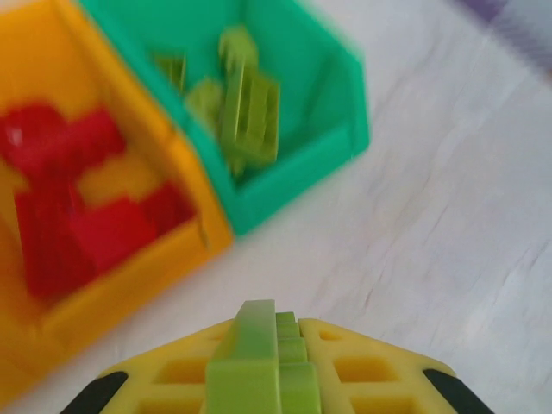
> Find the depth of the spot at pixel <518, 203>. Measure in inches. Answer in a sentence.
Its depth is about 11.2 inches.
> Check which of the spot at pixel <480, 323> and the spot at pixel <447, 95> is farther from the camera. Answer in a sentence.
My answer is the spot at pixel <447, 95>.
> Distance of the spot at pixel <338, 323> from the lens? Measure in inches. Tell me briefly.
Close to 9.0 inches.
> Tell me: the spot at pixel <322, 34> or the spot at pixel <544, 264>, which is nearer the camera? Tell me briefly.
The spot at pixel <322, 34>.
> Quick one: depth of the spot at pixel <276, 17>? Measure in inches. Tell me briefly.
Approximately 9.2 inches.
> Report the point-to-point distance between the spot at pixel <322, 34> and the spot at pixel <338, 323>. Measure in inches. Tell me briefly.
Estimated: 7.5 inches.
